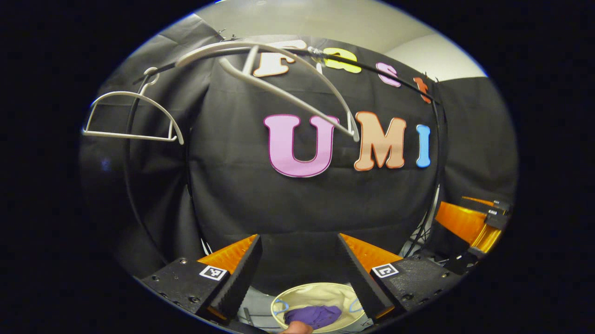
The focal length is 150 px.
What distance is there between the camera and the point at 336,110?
0.563 meters

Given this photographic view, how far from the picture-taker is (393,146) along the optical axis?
58.3cm

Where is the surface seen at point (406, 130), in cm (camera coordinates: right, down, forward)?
(56.4, -23.0, 58.8)

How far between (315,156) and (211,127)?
446mm

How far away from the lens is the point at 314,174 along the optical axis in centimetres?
58.6

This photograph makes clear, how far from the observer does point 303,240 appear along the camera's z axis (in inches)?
23.48

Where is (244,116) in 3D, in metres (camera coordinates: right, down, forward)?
(-0.212, -0.243, 0.536)

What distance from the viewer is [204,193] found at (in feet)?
1.683

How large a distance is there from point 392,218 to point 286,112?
76.5 centimetres

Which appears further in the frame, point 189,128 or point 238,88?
point 238,88

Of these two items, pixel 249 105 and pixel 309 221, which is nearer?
pixel 249 105

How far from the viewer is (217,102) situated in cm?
50.6

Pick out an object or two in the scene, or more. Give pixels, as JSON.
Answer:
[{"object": "round cream laundry hamper", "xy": [297, 293]}, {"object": "purple clothes", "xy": [313, 315]}]

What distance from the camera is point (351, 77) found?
21.90 inches

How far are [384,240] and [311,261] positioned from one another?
40.9cm

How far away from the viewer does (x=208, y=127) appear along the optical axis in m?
0.503

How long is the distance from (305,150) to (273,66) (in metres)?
0.483
